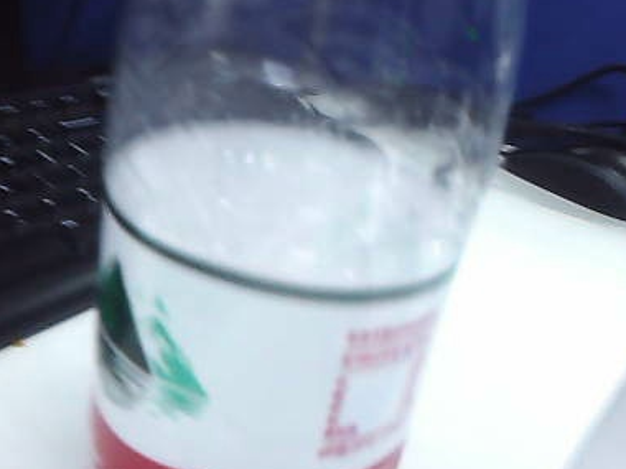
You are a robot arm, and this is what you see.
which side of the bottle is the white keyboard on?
The keyboard is black, not white, and it's on the left of the bottle.
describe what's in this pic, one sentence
A blurry close-up of a clear bottle with a mostly white label standing on a white surface, with a black keyboard on the left, a dark mouse-like object on the right and a blue background.
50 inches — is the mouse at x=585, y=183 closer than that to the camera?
yes
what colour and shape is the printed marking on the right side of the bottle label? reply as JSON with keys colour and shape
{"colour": "red", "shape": "square outline"}
